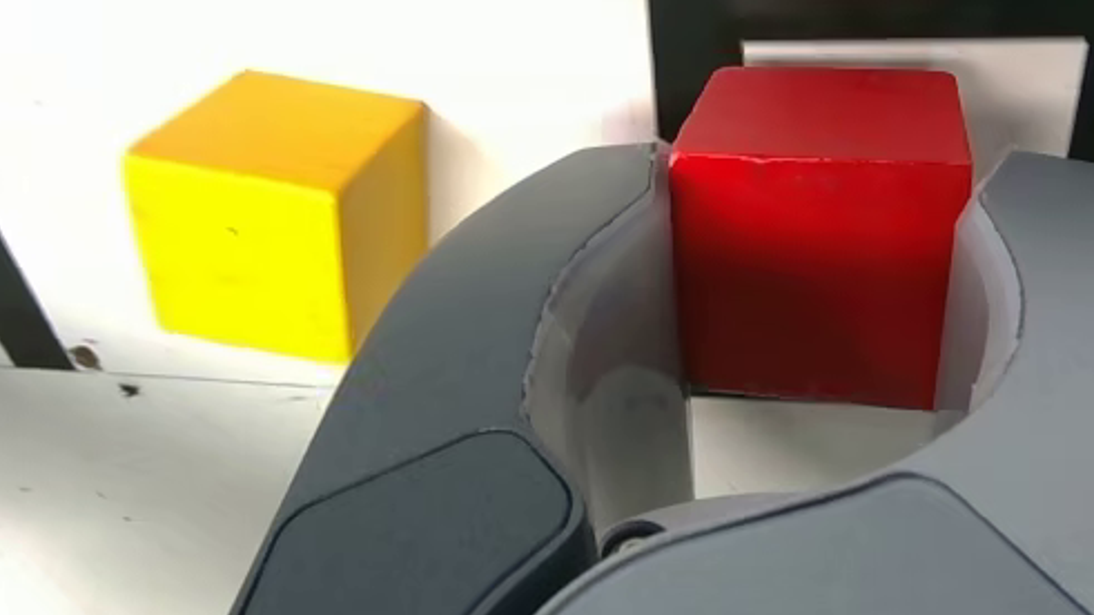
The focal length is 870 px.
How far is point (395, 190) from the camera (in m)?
0.173
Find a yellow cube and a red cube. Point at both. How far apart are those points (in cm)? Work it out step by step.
Yellow cube: pixel (279, 192), depth ≈ 14.8 cm
Red cube: pixel (818, 181), depth ≈ 11.4 cm
Gap in the image plane ≈ 8.6 cm
Depth gap = 14.8 − 11.4 = 3.4 cm
Distance = √(gap in the image plane² + depth gap²) = √(8.6² + 3.4²) = 9.2 cm
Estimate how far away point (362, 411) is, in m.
0.079
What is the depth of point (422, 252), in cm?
19.4
